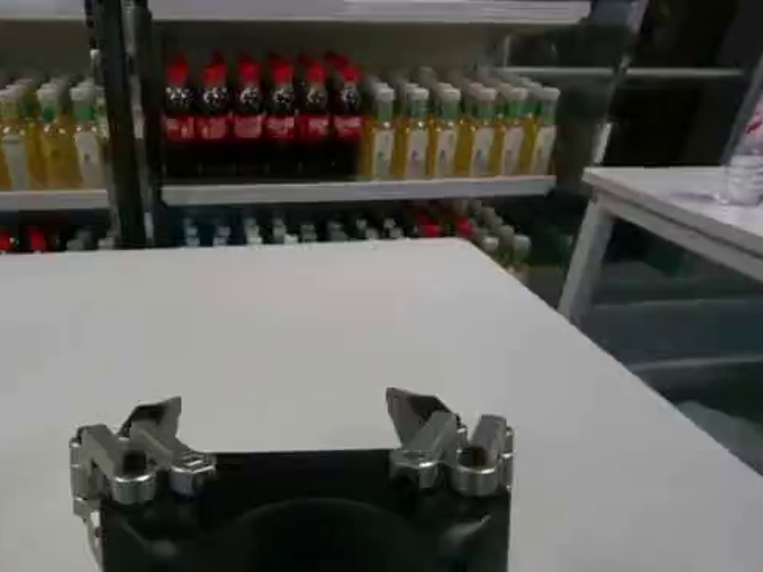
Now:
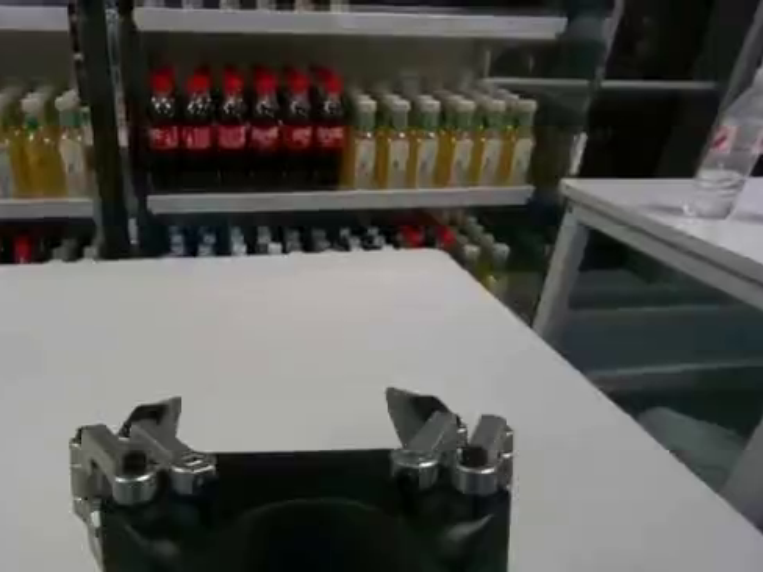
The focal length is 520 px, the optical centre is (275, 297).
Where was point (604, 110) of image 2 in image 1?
[628, 98]
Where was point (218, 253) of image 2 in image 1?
[232, 244]
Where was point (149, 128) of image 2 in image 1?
[164, 119]
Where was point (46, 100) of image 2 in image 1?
[61, 91]
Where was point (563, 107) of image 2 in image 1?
[586, 95]
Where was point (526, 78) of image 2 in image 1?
[547, 67]
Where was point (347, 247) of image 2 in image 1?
[364, 238]
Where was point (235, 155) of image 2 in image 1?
[251, 145]
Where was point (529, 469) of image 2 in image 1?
[571, 460]
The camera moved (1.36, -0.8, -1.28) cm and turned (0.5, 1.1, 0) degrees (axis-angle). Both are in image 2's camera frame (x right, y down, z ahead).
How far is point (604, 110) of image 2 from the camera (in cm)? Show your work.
Match in image 1: (628, 98)
Lens distortion: small
Corrected for the turn = (628, 98) rotated by (-0.5, -1.1, 0) degrees = (612, 106)
Parallax in x = 612 - 604 = 8 px, too small to triangulate
Depth by eye: about 199.5 cm
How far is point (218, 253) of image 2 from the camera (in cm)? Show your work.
Match in image 1: (232, 244)
Lens distortion: small
Corrected for the turn = (232, 244) rotated by (-0.5, -1.1, 0) degrees = (222, 248)
Parallax in y = 248 - 253 = -5 px, too small to triangulate
Depth by eye: about 125.3 cm
